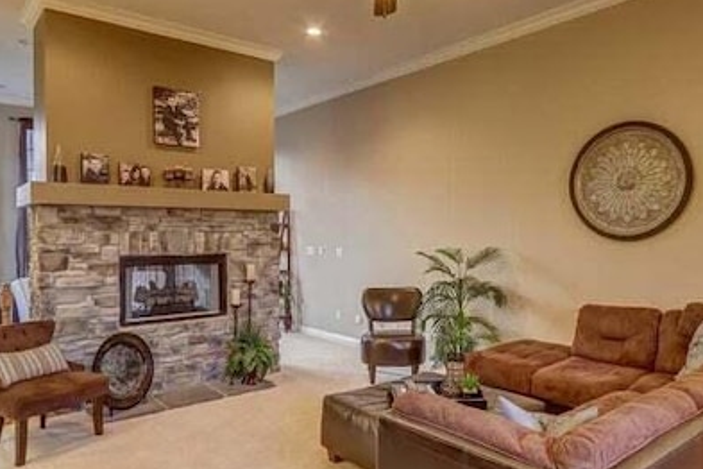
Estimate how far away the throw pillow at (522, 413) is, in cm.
222.3
